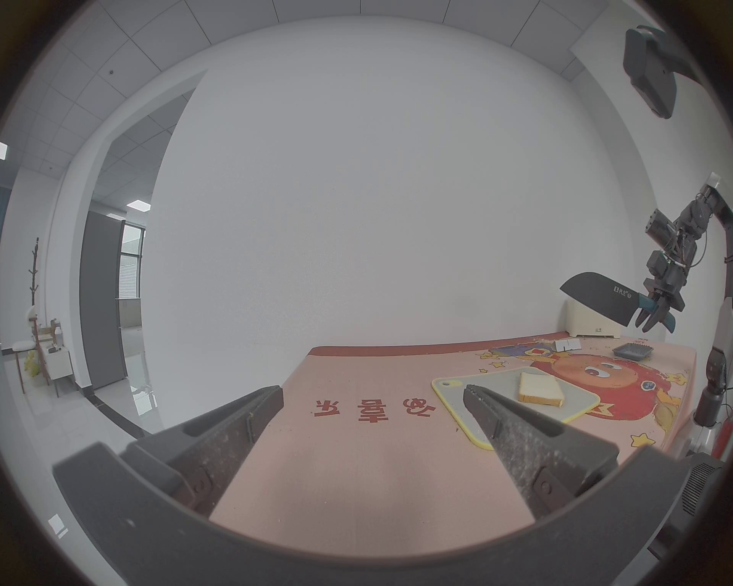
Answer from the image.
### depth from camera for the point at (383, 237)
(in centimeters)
63.8 centimeters.

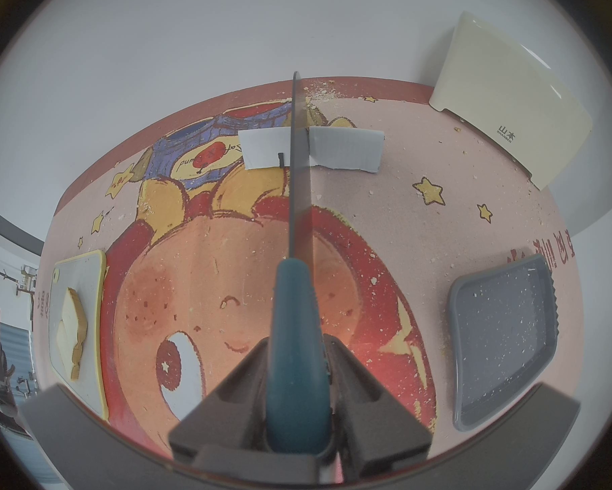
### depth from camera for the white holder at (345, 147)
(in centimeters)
12.9 centimeters.

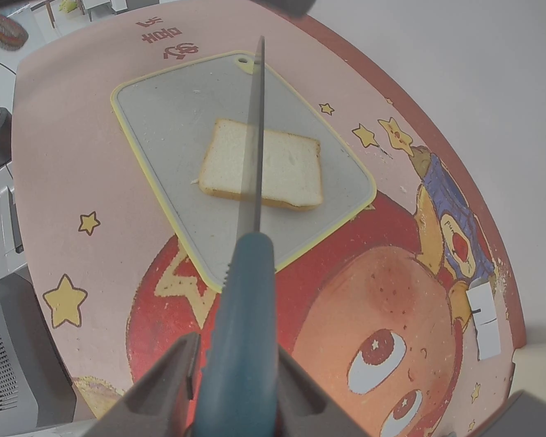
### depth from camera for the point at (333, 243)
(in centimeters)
19.2 centimeters.

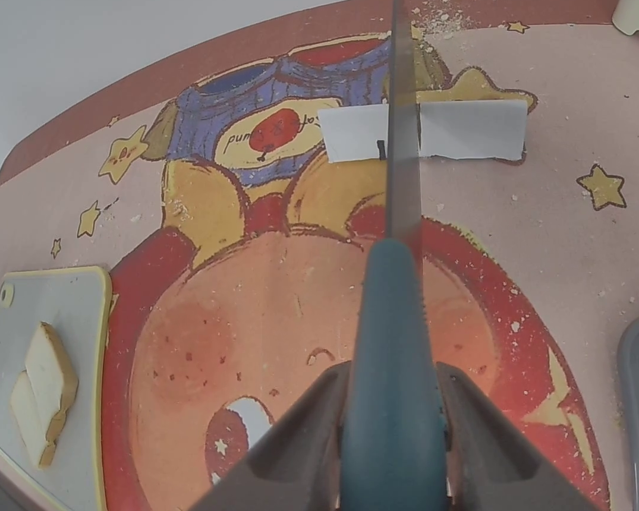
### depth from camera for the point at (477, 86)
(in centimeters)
17.0 centimeters.

